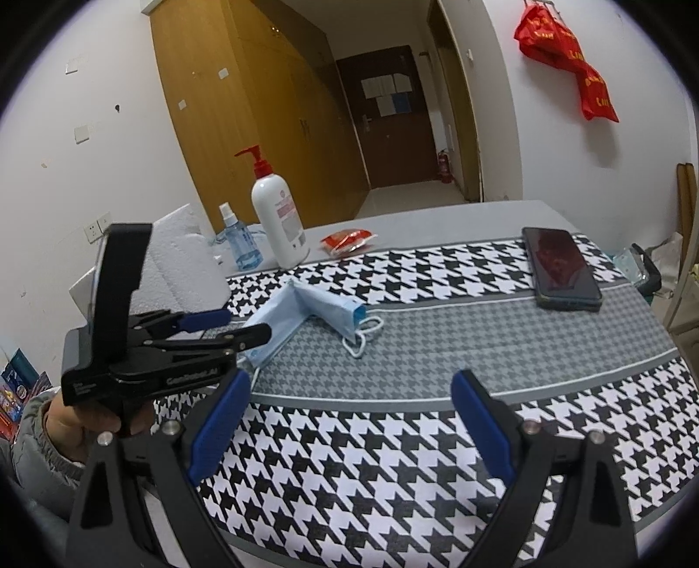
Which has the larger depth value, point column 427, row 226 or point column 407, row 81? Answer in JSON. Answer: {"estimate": "point column 407, row 81"}
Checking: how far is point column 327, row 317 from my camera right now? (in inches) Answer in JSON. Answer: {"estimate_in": 10.1}
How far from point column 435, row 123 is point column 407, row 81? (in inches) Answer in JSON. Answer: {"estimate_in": 27.7}
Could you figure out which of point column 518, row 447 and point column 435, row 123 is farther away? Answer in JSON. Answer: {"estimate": "point column 435, row 123"}
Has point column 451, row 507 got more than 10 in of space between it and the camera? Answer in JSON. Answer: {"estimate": false}
